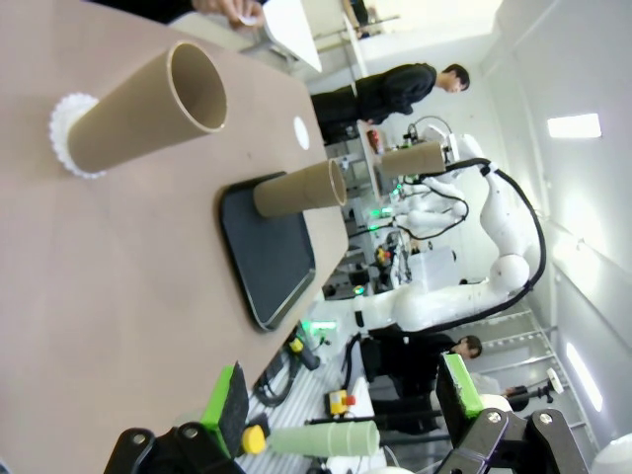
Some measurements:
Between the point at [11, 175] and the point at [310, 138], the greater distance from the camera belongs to the point at [310, 138].
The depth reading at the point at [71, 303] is 280 millimeters.
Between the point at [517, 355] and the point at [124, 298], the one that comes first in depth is the point at [124, 298].
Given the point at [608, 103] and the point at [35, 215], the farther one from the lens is the point at [608, 103].
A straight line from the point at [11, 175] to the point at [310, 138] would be 931 millimeters long.
